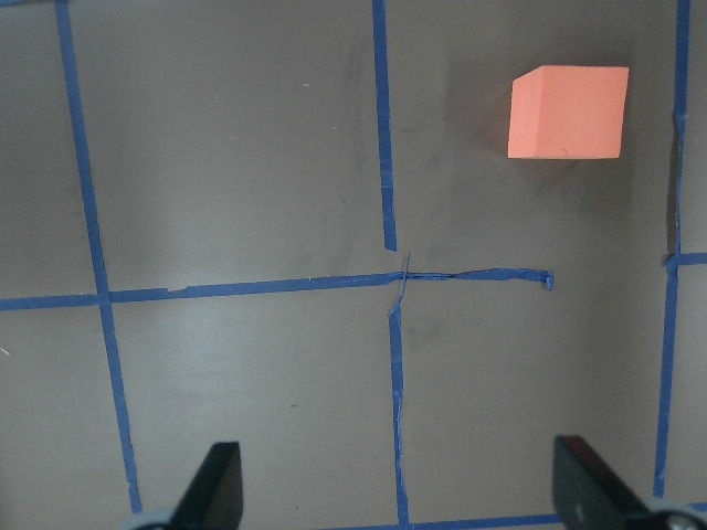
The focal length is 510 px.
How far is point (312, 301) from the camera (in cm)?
43.6
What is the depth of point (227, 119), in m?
0.407
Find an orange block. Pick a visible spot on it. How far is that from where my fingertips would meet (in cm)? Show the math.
Where the fingertips would meet: at (393, 451), depth ~ 16.0 cm
Orange block: at (569, 114), depth ~ 34.8 cm
Ahead = object depth - fingertip depth = 34.8 - 16.0 = 18.8 cm
Right of the fingertips ~ 13.4 cm
Down from the fingertips ~ -16.2 cm
Straight-line distance = sqrt(ahead**2 + right**2 + down**2) = sqrt(18.8**2 + 13.4**2 + (-16.2)**2) = 28.2 cm
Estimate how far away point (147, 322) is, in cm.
43.9
